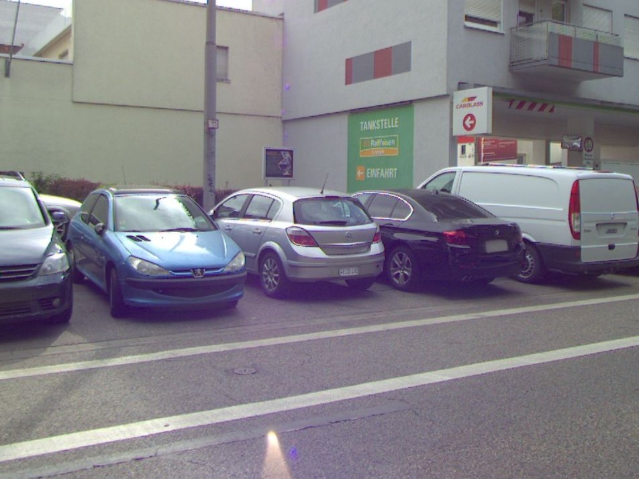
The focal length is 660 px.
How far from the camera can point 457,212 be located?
391 inches

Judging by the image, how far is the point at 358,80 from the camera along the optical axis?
2170cm

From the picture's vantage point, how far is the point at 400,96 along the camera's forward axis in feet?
66.4

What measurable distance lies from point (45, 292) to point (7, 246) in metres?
0.58

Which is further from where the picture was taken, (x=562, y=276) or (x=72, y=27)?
(x=72, y=27)

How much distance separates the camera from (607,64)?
20241 mm

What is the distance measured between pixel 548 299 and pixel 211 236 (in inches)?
187

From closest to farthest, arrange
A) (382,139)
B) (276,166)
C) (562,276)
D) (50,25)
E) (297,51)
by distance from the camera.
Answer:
1. (562,276)
2. (276,166)
3. (382,139)
4. (297,51)
5. (50,25)

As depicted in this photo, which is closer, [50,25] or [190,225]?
[190,225]

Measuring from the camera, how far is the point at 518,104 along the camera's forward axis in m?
22.1

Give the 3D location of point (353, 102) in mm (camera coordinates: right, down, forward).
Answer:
(1133, -4411, 22073)

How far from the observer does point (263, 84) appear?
25.8 meters

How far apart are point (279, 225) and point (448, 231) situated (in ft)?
7.94

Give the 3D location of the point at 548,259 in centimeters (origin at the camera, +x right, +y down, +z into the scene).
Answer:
(364, 30, 1085)

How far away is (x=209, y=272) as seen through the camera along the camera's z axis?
770cm

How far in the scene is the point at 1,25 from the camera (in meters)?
48.3

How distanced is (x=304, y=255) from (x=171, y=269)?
1943 millimetres

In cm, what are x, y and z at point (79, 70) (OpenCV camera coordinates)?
(-820, -552, 2179)

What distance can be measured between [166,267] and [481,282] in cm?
543

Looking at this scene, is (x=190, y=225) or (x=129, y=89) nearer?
(x=190, y=225)

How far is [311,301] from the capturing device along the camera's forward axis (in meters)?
8.86

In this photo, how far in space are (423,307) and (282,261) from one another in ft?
6.31

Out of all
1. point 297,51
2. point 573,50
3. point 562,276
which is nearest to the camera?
point 562,276
